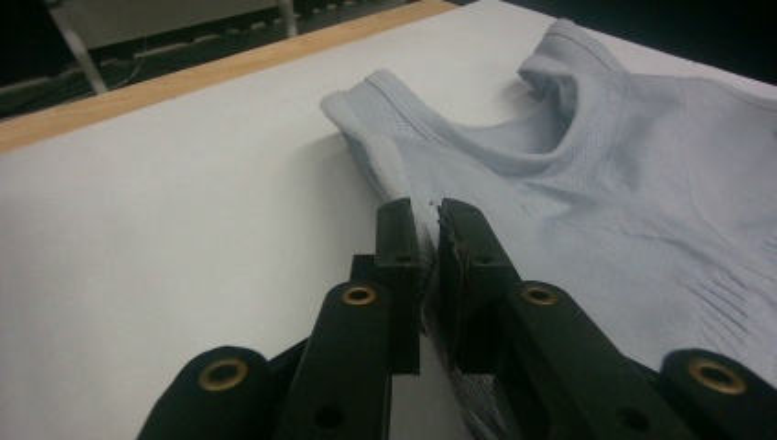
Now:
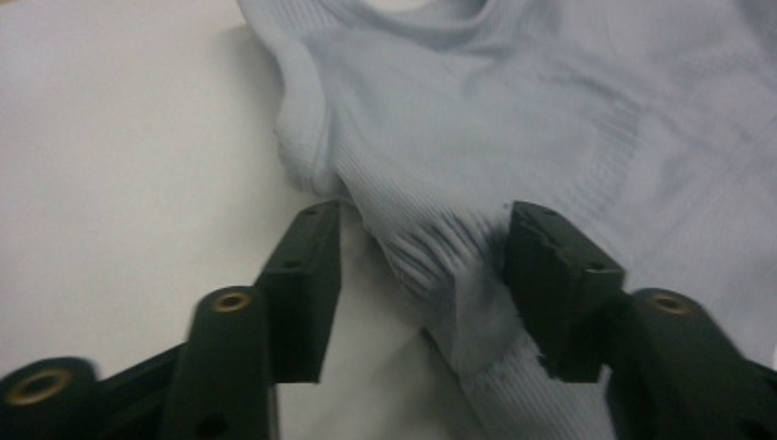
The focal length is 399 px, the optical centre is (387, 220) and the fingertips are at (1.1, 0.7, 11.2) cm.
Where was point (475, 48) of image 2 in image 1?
[550, 187]
